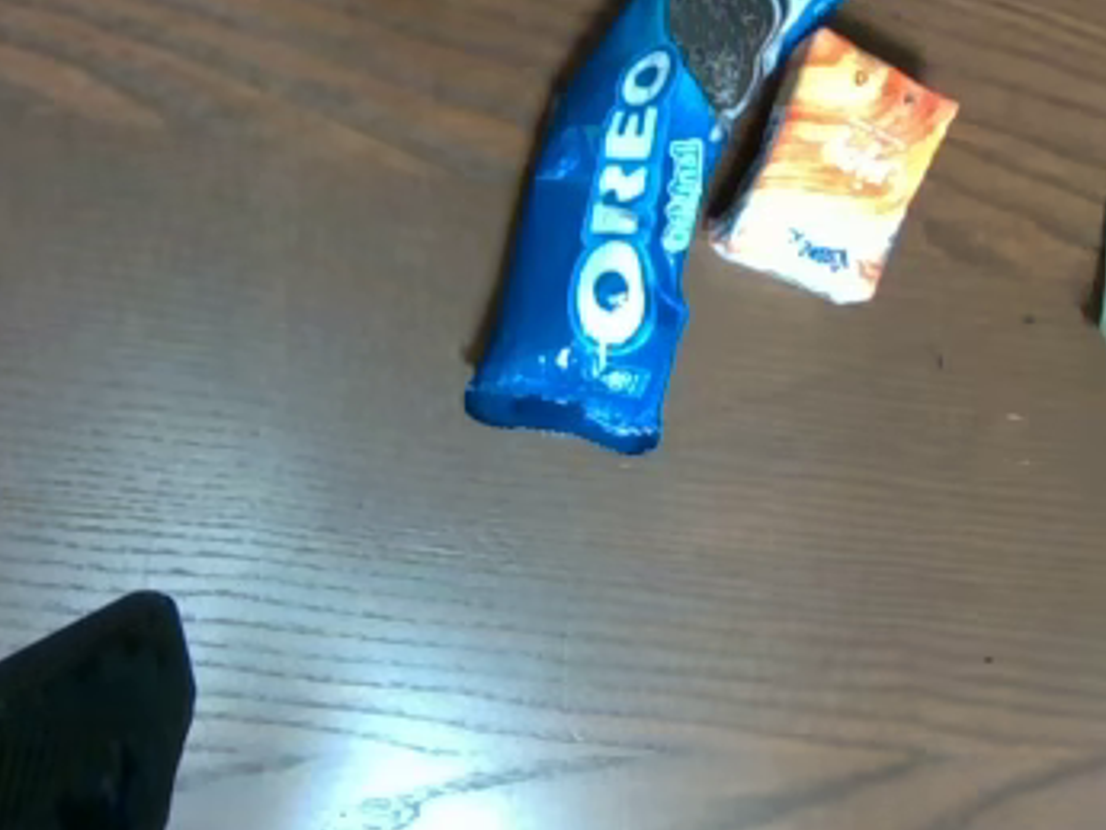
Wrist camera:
After spinning the image a half circle, would the orange packet @ <857, 123> lie left or right of centre? -> left
If the camera panned left, would the orange packet @ <857, 123>'s distance from the centre of the view grow? -> yes
